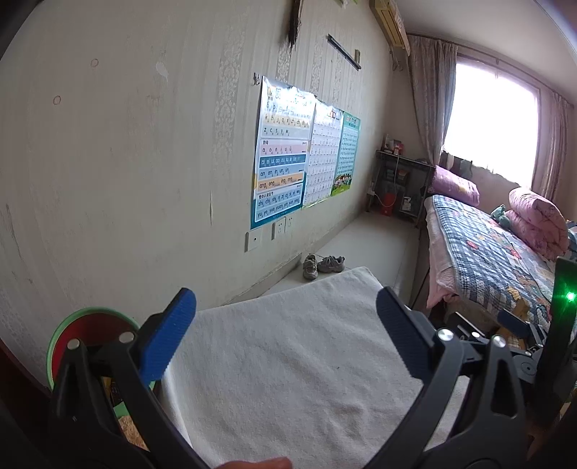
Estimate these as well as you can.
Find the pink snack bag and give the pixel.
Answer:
not in the image
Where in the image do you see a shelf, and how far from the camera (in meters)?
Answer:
(396, 188), 2.4 m
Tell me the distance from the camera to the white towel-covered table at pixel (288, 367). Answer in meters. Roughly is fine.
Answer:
0.3
